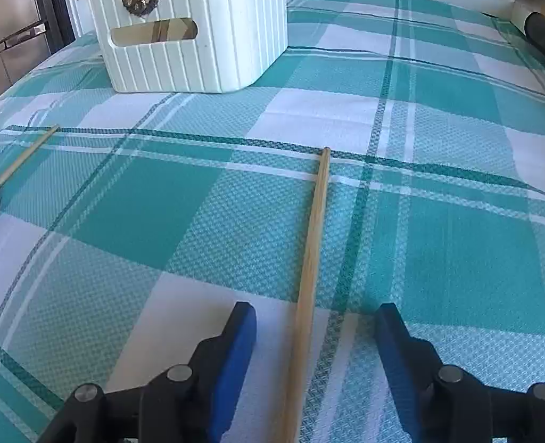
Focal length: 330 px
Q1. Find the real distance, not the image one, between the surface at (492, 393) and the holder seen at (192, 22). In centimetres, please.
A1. The holder seen at (192, 22) lies at a distance from the surface at (492, 393) of about 26.4 centimetres.

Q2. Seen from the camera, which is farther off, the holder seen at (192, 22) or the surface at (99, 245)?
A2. From the camera's viewpoint, the farther of the holder seen at (192, 22) and the surface at (99, 245) is the holder seen at (192, 22).

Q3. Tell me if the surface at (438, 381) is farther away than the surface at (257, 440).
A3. no

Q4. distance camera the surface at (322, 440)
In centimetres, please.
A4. The scene depth at the surface at (322, 440) is 9.2 centimetres.

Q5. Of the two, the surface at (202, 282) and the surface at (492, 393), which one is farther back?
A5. Out of the surface at (202, 282) and the surface at (492, 393), the one further from the camera is the surface at (202, 282).

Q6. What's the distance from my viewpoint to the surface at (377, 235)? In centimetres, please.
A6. Relative to the camera, the surface at (377, 235) sits at a depth of 14.5 centimetres.

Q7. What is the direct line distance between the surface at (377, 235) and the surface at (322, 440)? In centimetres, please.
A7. The vector from the surface at (377, 235) to the surface at (322, 440) has a length of 9.2 centimetres.

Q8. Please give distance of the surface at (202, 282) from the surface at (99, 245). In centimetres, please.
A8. The 3D distance between the surface at (202, 282) and the surface at (99, 245) comes to 6.6 centimetres.

